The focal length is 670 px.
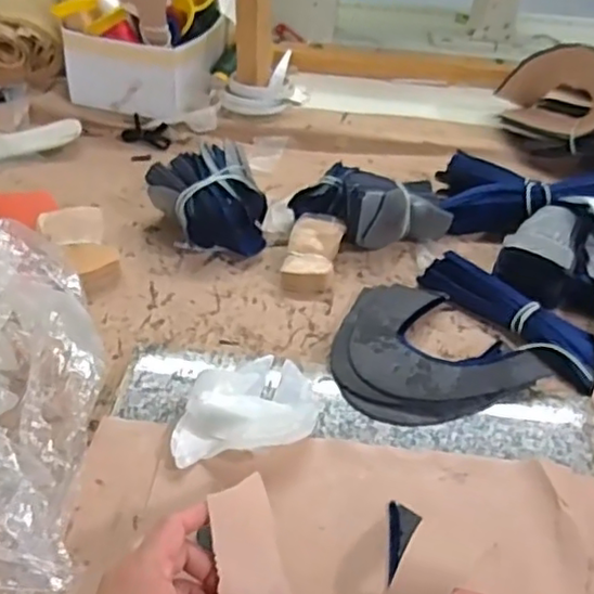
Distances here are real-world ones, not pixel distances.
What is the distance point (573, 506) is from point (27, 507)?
37.2cm

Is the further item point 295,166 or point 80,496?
point 295,166

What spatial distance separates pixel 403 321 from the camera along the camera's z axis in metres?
0.634

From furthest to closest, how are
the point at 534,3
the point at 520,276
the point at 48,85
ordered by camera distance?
the point at 534,3 > the point at 48,85 > the point at 520,276

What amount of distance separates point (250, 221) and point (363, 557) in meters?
0.384

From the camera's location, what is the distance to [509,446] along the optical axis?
53.1 centimetres

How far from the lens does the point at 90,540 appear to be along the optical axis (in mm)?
451

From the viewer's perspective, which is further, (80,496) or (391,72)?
(391,72)

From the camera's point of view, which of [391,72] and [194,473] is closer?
[194,473]

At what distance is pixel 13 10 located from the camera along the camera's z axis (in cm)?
93.1

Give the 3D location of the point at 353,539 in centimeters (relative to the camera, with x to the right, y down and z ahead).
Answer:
(3.9, 16.8, 45.9)

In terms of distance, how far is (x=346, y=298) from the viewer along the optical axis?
2.232 feet

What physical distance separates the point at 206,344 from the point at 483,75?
2.141 ft

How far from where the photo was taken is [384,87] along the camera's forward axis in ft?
3.325

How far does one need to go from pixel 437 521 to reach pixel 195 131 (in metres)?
0.596

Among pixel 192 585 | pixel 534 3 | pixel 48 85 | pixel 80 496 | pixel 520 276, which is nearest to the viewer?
pixel 192 585

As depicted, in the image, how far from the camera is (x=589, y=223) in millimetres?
704

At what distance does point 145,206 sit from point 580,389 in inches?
19.71

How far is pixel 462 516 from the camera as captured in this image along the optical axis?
0.478m

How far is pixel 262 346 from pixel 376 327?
0.107 metres

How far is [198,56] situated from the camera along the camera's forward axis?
894mm

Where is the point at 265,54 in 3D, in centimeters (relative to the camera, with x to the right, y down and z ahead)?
(-4.0, -30.5, 87.0)

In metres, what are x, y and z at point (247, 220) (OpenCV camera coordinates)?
(-0.052, -0.080, 0.718)
